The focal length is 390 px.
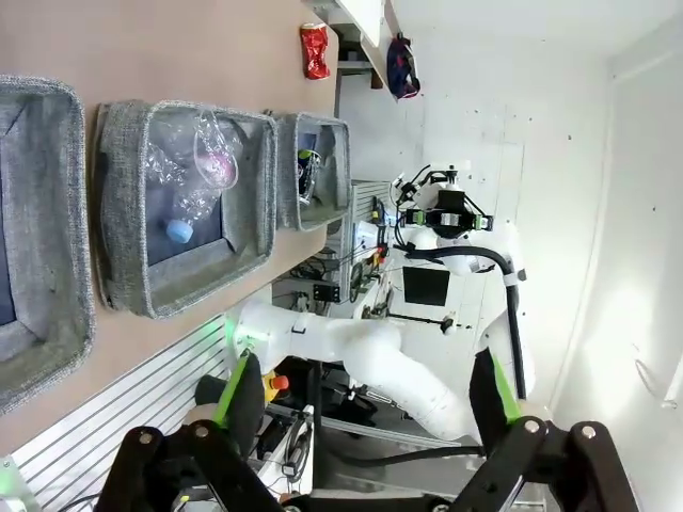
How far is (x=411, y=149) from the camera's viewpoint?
11.541 feet

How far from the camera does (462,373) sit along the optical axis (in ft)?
11.980

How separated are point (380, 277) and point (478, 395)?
242.4cm

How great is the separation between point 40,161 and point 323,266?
1.858 meters

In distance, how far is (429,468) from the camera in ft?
10.240

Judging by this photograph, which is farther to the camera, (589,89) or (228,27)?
(589,89)

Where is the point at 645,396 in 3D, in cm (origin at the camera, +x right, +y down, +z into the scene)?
(191.4, 85.9, 183.2)

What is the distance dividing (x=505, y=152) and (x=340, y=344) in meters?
3.002

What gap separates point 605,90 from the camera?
2782 millimetres

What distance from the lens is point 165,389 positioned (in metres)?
0.693

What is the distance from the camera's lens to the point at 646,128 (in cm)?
220.8

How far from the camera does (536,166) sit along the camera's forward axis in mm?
3146

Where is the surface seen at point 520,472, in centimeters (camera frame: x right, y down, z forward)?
(4.3, 5.1, 7.8)

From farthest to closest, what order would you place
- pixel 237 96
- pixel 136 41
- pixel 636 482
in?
pixel 636 482, pixel 237 96, pixel 136 41

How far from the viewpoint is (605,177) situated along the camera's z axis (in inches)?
114.86

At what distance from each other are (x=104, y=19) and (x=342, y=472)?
355.3 cm

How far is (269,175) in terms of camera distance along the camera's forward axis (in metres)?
0.570

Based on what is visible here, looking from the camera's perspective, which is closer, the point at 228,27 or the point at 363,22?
the point at 228,27

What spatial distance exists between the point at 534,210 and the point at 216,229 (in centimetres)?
329.4

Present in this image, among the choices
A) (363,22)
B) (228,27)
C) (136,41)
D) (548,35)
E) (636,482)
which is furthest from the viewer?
(548,35)

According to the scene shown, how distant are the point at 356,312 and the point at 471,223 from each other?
1.541 metres

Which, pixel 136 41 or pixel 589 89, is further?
pixel 589 89

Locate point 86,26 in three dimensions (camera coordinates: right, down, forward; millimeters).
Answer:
(-256, -234, 271)
